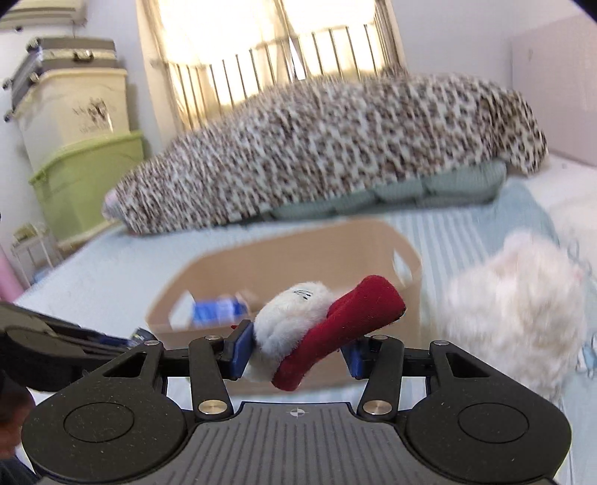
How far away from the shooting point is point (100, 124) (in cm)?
105.3

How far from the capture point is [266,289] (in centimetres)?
42.9

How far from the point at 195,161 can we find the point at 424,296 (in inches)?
29.56

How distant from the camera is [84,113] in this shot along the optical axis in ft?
3.02

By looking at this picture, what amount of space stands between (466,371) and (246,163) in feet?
2.38

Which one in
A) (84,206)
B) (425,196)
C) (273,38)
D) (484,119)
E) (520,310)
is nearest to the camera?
(520,310)

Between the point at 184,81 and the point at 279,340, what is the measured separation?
2.07 metres

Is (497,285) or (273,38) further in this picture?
(273,38)

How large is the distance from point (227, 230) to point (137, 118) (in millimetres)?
1252

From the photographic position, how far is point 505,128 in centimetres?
49.5

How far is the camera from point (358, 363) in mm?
89

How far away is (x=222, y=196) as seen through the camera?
2.515 feet

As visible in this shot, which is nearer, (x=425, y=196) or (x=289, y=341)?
(x=289, y=341)

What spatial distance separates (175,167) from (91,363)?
2.827 ft

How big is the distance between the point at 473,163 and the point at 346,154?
310 millimetres

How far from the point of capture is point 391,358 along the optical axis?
0.261 ft

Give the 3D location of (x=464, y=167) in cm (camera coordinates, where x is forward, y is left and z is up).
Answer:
(54.9, -39.6, 22.4)

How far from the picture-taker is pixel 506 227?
0.46m

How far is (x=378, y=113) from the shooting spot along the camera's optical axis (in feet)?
1.88

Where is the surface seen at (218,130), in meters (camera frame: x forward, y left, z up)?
(0.800, 0.255, 0.423)

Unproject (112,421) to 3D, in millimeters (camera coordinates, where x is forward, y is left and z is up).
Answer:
(44, 41, -35)

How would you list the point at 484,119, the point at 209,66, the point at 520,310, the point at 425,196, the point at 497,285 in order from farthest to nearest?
the point at 209,66, the point at 425,196, the point at 484,119, the point at 497,285, the point at 520,310
